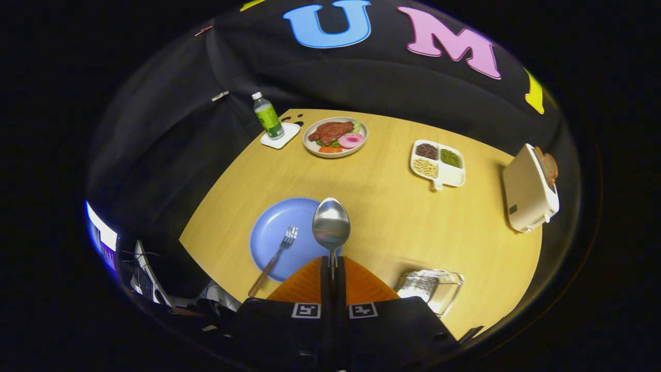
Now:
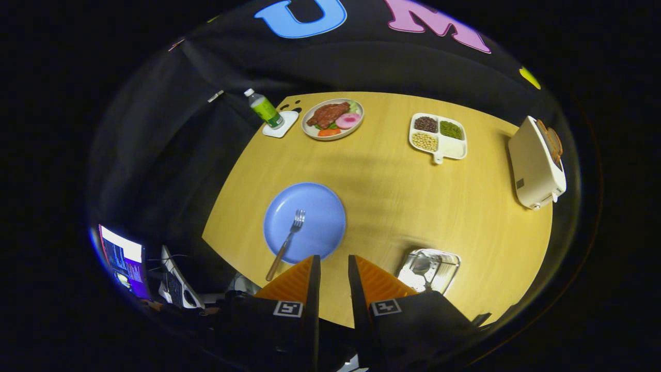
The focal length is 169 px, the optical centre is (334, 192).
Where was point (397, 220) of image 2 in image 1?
[395, 242]
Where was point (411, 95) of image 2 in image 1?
[414, 122]
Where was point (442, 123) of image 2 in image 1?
[443, 151]
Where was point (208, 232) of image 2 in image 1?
[186, 236]
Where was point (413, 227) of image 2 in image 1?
[411, 250]
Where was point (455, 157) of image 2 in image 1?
[454, 184]
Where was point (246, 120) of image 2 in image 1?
[243, 126]
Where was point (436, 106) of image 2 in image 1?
[437, 134]
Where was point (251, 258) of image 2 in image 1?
[232, 270]
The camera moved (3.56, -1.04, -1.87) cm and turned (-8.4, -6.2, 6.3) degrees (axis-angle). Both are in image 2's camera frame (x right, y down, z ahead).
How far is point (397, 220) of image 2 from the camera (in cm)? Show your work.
Match in image 1: (395, 242)
Lens distortion: too large to triangulate
Depth ≈ 32.8 cm
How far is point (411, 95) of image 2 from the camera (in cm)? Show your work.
Match in image 1: (414, 122)
Lens distortion: too large to triangulate
Depth ≈ 46.8 cm
